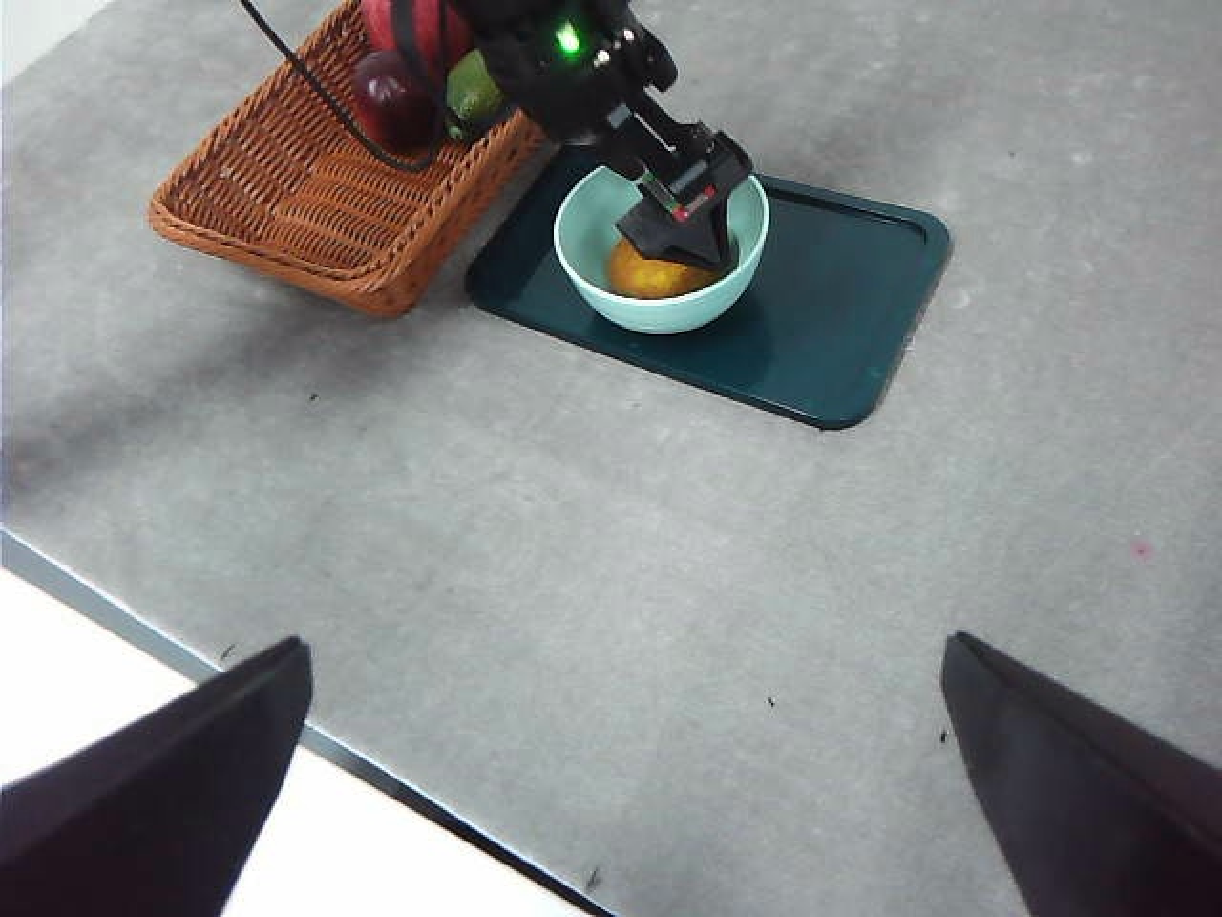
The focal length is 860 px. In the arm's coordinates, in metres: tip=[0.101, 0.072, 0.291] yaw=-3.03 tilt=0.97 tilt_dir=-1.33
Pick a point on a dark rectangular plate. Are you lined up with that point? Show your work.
Dark rectangular plate: at (808, 348)
Spot straight below the gripper: (752, 905)
Gap right in the image ≈ 0.054 m
Gap up in the image ≈ 0.278 m
Image right, in the arm's axes = (cos(yaw), sin(yaw)) = (cos(-3.03), sin(-3.03)) = (-0.994, -0.111)
Image up, in the arm's axes = (-sin(yaw), cos(yaw)) = (0.111, -0.994)
Move = gap right * image right + gap up * image up = 0.054 * (-0.994, -0.111) + 0.278 * (0.111, -0.994) = (-0.023, -0.282) m
New position = tip + move = (0.101, 0.072) + (-0.023, -0.282) = (0.078, -0.210) m
Length of the move = sqrt((-0.023)^2 + (-0.282)^2) = 0.283 m
Lined up (within 0.02 m)? 0.283 >= 0.02, so no
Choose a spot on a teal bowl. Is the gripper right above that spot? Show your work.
Teal bowl: at (583, 234)
Spot straight below the gripper: (752, 905)
Gap right in the image ≈ -0.067 m
Gap up in the image ≈ 0.339 m
Image right, in the arm's axes = (cos(yaw), sin(yaw)) = (cos(-3.03), sin(-3.03)) = (-0.994, -0.111)
Image up, in the arm's axes = (-sin(yaw), cos(yaw)) = (0.111, -0.994)
Move = gap right * image right + gap up * image up = -0.067 * (-0.994, -0.111) + 0.339 * (0.111, -0.994) = (0.104, -0.330) m
New position = tip + move = (0.101, 0.072) + (0.104, -0.330) = (0.205, -0.258) m
Length of the move = sqrt(0.104^2 + (-0.330)^2) = 0.346 m
Lined up (within 0.02 m)? 0.346 >= 0.02, so no
